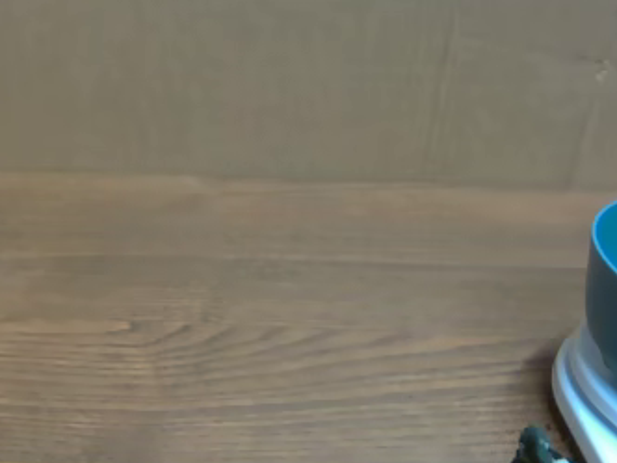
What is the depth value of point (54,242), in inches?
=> The camera is 18.7 inches from point (54,242).
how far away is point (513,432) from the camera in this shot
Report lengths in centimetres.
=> Somewhere near 33.7 centimetres.
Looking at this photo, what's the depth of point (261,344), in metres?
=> Estimated at 0.382 metres.
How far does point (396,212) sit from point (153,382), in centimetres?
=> I get 29.7 centimetres.
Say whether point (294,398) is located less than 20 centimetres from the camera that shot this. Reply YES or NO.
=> NO
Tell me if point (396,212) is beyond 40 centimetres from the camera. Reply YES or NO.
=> YES
